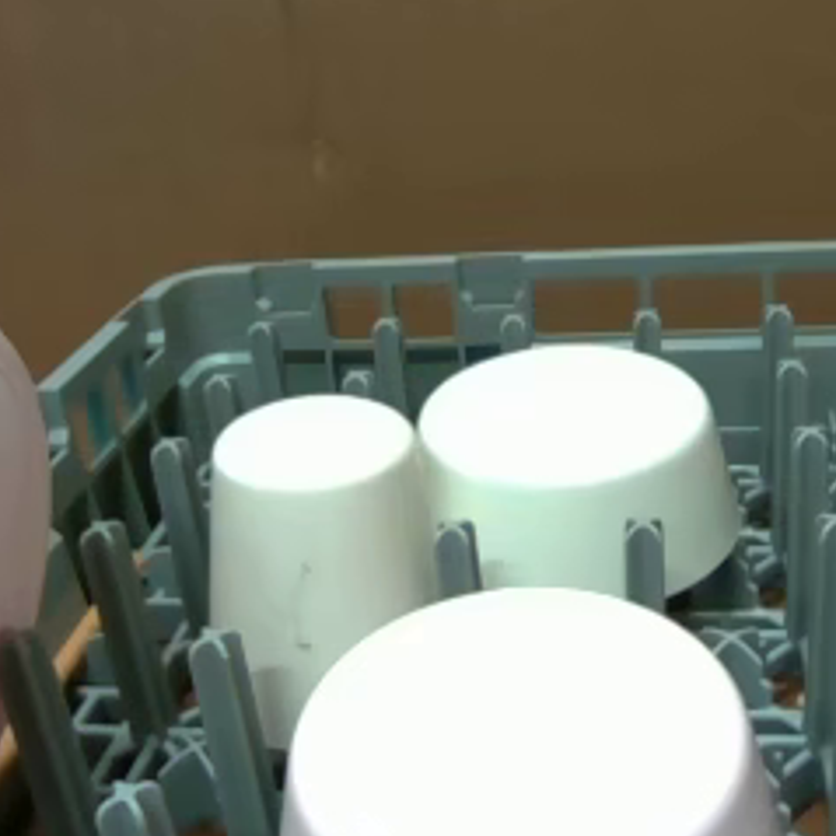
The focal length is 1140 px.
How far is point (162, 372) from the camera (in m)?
0.486
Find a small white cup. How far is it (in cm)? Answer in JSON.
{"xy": [320, 522], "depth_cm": 29.9}
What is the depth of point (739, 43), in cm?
54.2
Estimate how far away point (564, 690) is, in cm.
24.3
